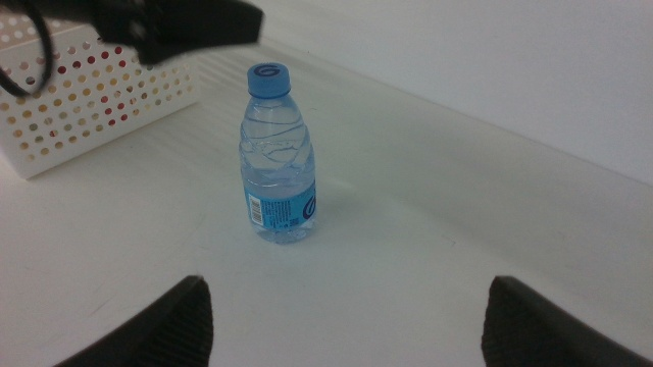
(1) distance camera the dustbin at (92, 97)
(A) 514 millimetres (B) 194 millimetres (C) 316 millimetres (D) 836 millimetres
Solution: A
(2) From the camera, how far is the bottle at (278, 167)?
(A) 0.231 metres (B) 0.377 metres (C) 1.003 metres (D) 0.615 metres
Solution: B
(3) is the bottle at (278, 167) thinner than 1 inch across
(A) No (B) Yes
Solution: A
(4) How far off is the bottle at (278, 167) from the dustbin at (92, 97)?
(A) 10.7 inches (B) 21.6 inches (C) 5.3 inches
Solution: A
